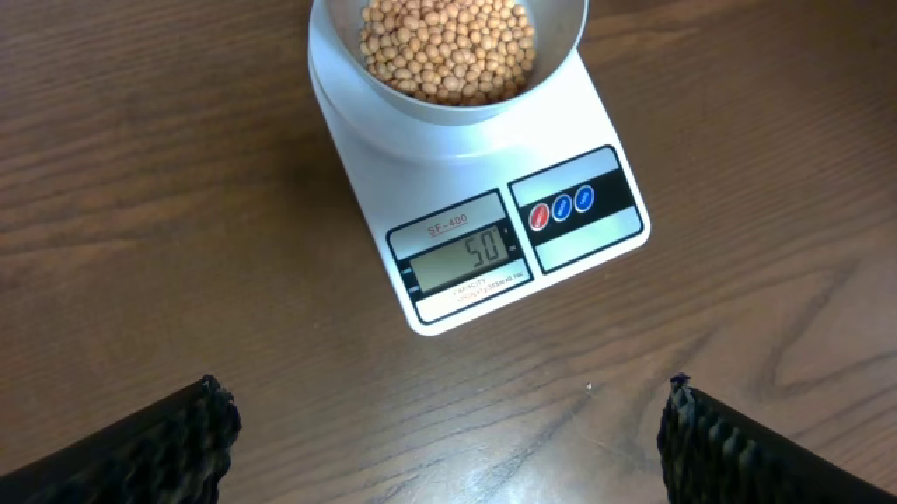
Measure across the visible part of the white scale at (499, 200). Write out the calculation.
Real size ≈ 15.0 cm
Edge pixels: (350, 178), (590, 81)
Size in the image = √((590 - 350)² + (178 - 81)²) = 259 px
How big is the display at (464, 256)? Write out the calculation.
Real size ≈ 5.0 cm
Edge pixels: (417, 276), (501, 242)
Size in the image = √((501 - 417)² + (276 - 242)²) = 91 px
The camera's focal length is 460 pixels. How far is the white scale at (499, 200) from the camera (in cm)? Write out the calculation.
Distance = focal length · real size / size in the image = 460 · 15.0 / 259 = 26.6 cm
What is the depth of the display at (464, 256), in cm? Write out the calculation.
Distance = focal length · real size / size in the image = 460 · 5.0 / 91 = 25.3 cm
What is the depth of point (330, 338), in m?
0.255
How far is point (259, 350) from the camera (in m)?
0.251
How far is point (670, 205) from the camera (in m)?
0.285
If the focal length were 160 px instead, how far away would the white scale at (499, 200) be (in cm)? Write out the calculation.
Distance = focal length · real size / size in the image = 160 · 15.0 / 259 = 9.3 cm
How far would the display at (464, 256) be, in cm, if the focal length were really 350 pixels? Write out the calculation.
Distance = focal length · real size / size in the image = 350 · 5.0 / 91 = 19.2 cm
